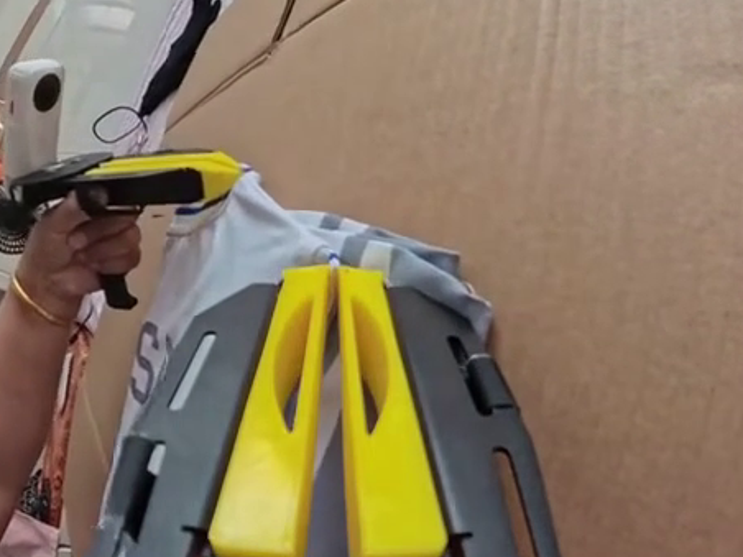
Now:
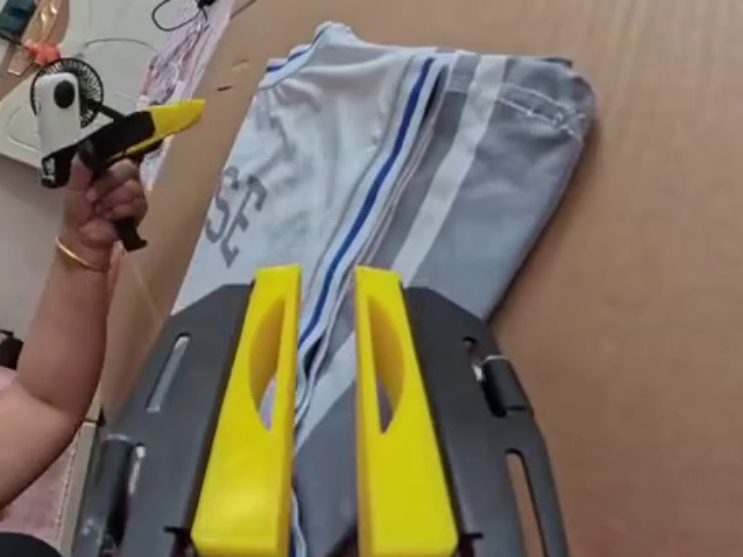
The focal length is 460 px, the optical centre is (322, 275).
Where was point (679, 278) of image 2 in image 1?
[582, 547]
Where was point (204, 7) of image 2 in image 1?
[144, 117]
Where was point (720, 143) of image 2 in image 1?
[643, 372]
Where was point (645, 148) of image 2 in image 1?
[548, 373]
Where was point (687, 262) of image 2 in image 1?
[593, 529]
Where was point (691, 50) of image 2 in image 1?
[608, 229]
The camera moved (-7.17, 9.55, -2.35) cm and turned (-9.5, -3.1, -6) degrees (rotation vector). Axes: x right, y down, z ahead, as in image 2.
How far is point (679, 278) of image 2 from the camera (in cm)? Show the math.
Match in image 1: (582, 547)
Lens distortion: too large to triangulate
Estimated depth ≈ 18.8 cm
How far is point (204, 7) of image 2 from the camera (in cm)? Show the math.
Match in image 1: (144, 117)
Lens distortion: too large to triangulate
Estimated depth ≈ 169.1 cm
